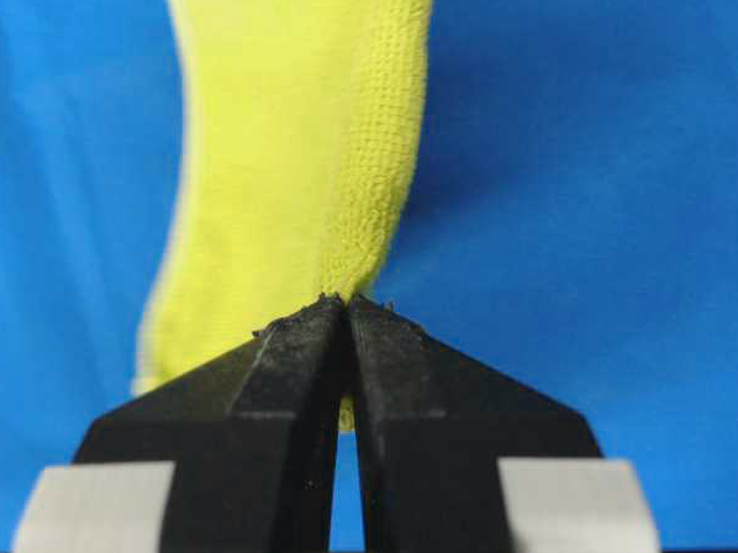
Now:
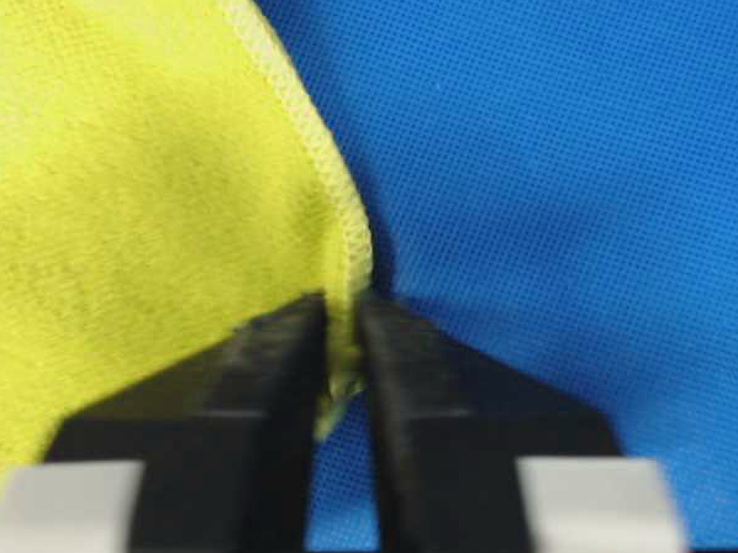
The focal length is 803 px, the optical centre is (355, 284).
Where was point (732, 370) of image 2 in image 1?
out of view
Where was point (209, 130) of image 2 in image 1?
out of view
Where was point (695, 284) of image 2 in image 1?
out of view
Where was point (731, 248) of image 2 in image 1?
out of view
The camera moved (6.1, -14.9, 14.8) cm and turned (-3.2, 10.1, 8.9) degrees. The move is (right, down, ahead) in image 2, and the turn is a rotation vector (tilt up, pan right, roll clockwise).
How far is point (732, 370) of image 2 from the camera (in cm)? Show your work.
Same point in image 1: out of view, so can't triangulate
Depth ≈ 17.5 cm
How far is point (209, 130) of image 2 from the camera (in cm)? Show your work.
Same point in image 1: out of view, so can't triangulate
Depth ≈ 17.2 cm
